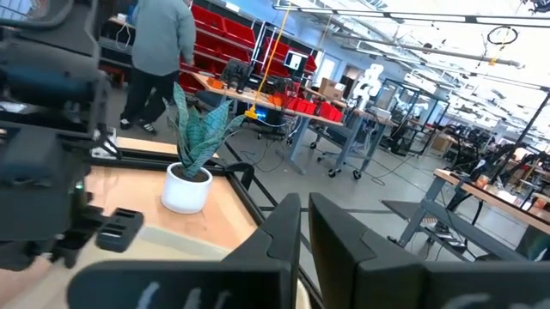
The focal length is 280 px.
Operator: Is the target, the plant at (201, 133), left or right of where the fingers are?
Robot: left
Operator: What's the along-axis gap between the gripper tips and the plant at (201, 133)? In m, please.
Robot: 0.412 metres
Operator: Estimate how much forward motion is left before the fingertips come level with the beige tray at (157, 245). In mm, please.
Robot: 277 millimetres
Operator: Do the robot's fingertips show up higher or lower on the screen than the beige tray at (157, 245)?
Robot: higher
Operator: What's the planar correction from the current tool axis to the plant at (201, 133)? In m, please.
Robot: left 0.155 metres and down 0.090 metres
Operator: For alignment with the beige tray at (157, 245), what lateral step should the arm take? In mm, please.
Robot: left 208 millimetres
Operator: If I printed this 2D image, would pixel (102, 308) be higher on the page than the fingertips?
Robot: no
